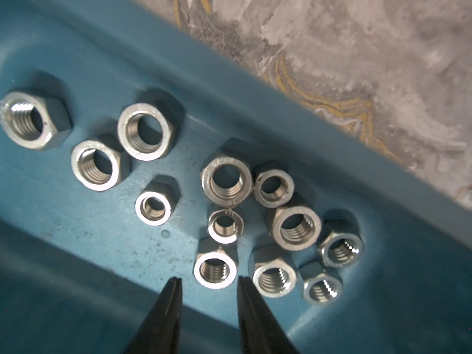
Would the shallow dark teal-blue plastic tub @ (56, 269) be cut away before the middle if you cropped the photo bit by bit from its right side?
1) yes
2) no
2)
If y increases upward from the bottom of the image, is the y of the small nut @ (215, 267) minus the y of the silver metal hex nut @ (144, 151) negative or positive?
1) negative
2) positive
1)
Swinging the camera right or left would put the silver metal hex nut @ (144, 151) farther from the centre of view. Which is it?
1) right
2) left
1)
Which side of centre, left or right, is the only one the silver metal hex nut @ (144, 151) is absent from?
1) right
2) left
1)
